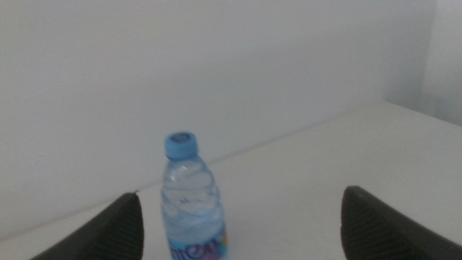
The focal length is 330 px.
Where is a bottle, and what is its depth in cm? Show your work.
Location: (193, 216)
Edge pixels: (162, 201), (219, 193)
Size in the image = √((219 − 162)² + (201 − 193)²) = 58 px
Actual size ≈ 6.2 cm
Depth = focal length × actual size / size in the image = 330 × 6.2 / 58 = 35.3 cm
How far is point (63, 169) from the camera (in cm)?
47.0
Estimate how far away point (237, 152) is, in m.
0.600
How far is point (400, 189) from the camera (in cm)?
47.3
